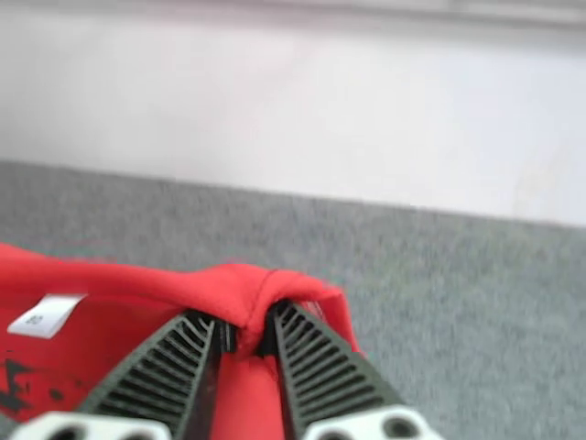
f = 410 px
Q: What's the extra depth of pixel x=28, y=214 beyond pixel x=150, y=362?
A: 42.0 cm
Q: whether pixel x=535, y=235 is farther from the viewer than pixel x=133, y=414
A: yes
Q: Looking from the camera, how much further away is pixel x=277, y=252 than pixel x=357, y=33?
A: 8.0 cm
Q: Give the depth of pixel x=209, y=227 relative to the camera.
A: 50.2 cm
Q: Roughly how far is pixel x=28, y=214 from pixel x=133, y=414 in the actual scene?
A: 52.8 cm
